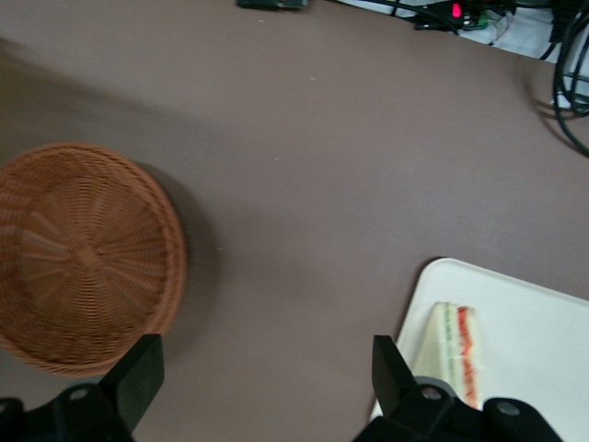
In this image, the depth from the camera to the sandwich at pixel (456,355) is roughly 419 mm.
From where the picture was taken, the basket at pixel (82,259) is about 480 mm away.
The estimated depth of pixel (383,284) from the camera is 471 mm.
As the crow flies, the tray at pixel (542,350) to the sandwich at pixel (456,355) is 136 mm.
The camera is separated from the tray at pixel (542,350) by 460 mm.
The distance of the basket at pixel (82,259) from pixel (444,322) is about 484 mm.
